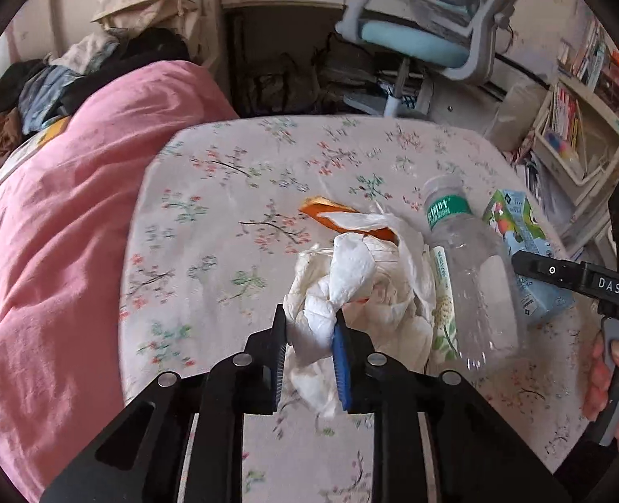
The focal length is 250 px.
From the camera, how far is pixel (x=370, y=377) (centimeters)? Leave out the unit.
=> 7.2
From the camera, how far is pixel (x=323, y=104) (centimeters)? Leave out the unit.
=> 106.1
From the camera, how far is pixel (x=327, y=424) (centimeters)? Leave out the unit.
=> 12.0
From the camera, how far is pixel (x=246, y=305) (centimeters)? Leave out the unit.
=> 15.6
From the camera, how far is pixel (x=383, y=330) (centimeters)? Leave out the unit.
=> 11.4
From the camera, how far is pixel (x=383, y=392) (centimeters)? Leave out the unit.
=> 6.1
